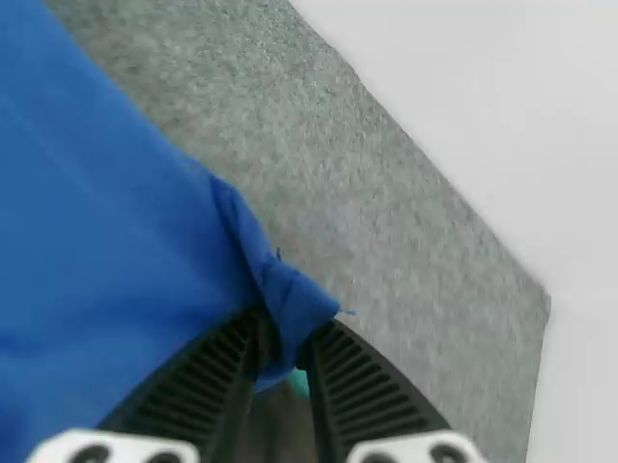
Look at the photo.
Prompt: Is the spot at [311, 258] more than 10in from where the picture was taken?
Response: Yep.

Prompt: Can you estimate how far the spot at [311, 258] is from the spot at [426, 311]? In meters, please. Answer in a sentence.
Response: The distance separating the spot at [426, 311] and the spot at [311, 258] is roughly 0.147m.

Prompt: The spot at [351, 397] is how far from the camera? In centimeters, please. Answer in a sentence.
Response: The estimated depth of the spot at [351, 397] from the camera is 9.0cm.

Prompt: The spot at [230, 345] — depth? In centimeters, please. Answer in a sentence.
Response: Seen from the camera, the spot at [230, 345] lies at a depth of 10.5cm.

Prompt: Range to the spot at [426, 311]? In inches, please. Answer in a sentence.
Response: The estimated depth of the spot at [426, 311] from the camera is 16.7in.

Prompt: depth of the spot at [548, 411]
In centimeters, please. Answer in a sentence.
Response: The z-distance from the camera to the spot at [548, 411] is 52.8cm.

